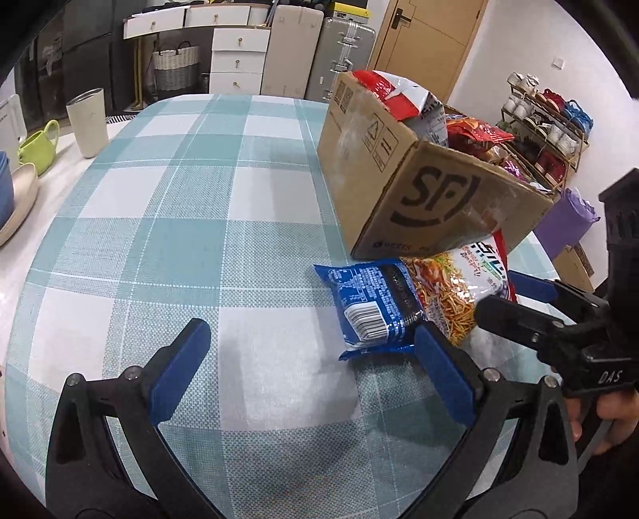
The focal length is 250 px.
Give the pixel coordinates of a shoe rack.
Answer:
(547, 127)

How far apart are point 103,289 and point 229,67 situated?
6.600 ft

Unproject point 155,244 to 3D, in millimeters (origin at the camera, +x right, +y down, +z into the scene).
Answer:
(-142, -5, 188)

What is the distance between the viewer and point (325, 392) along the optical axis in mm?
150

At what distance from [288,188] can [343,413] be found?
233mm

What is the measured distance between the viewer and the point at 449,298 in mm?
172

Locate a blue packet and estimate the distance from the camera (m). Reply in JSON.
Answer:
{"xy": [371, 307], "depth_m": 0.163}

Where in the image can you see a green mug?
(38, 147)

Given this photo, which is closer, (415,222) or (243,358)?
(243,358)

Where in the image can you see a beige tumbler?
(86, 121)

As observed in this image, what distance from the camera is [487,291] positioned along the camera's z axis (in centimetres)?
15.7

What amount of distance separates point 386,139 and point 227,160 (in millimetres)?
210

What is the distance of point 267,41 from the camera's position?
4.309ft

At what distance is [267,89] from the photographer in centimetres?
165.2

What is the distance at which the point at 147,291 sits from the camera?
161mm

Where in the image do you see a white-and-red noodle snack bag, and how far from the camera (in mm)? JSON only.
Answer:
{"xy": [459, 291], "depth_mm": 169}

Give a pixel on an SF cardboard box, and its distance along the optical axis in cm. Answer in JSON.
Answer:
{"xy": [419, 179], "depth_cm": 15.3}

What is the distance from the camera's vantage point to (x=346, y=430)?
13.4 cm

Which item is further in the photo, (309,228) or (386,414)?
(309,228)

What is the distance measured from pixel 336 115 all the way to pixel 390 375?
0.901 ft

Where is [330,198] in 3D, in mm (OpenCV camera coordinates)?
(20, -61, 281)

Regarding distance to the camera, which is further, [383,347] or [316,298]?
[316,298]

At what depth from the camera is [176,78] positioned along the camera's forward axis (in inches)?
55.58
